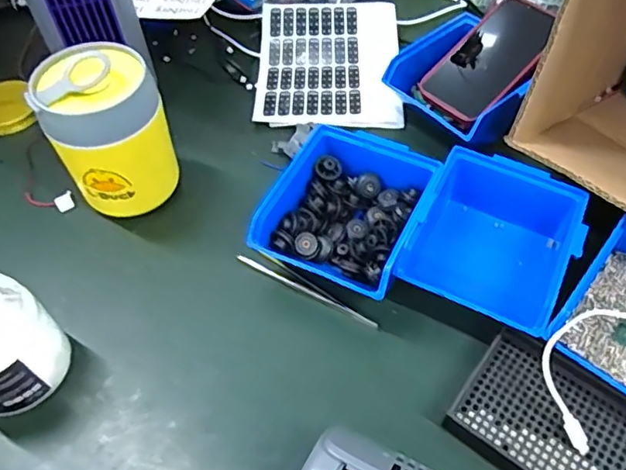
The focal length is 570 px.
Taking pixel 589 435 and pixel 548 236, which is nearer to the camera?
pixel 589 435

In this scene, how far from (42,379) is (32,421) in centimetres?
3.9

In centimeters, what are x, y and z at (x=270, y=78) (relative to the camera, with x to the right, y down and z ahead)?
(-4.8, -17.7, 64.2)

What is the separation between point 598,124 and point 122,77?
432mm

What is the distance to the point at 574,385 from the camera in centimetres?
40.4

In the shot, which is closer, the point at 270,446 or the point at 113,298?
the point at 270,446

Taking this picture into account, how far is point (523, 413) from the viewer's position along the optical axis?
15.86 inches

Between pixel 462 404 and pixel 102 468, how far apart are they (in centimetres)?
25.2

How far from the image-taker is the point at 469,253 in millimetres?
491

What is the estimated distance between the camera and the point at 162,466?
410mm

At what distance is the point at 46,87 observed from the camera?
0.46 m

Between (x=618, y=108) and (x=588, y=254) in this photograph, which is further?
(x=618, y=108)

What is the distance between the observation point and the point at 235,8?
0.69m

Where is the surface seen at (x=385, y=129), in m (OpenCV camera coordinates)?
(0.075, -0.109, 0.584)

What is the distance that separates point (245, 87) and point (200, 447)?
376 mm

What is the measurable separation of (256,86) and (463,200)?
0.870 ft

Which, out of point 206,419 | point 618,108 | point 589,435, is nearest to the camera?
point 589,435

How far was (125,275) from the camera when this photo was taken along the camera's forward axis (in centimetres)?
51.3

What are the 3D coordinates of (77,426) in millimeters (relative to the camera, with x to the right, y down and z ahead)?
(-170, 138, 436)

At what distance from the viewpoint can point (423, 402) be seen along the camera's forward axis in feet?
1.42

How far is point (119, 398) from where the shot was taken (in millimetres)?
442

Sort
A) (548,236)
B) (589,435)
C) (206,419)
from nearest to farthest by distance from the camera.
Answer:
(589,435) → (206,419) → (548,236)

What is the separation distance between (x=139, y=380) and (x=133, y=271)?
0.349ft
